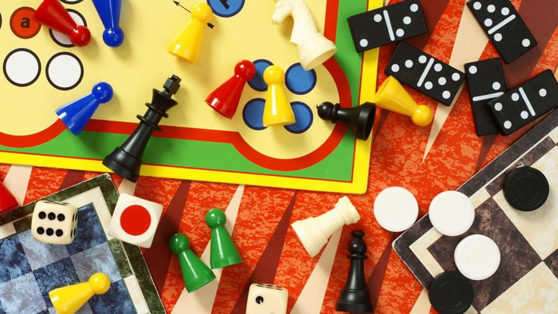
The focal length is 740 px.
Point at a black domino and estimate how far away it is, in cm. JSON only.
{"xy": [424, 73], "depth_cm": 32.4}
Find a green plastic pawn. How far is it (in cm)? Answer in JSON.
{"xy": [221, 241], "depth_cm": 31.7}
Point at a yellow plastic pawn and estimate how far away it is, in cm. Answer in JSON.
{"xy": [276, 99], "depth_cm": 31.2}
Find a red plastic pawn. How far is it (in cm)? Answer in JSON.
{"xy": [231, 89], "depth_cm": 31.3}
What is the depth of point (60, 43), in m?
0.319
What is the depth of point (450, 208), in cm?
32.5
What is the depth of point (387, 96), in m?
0.316
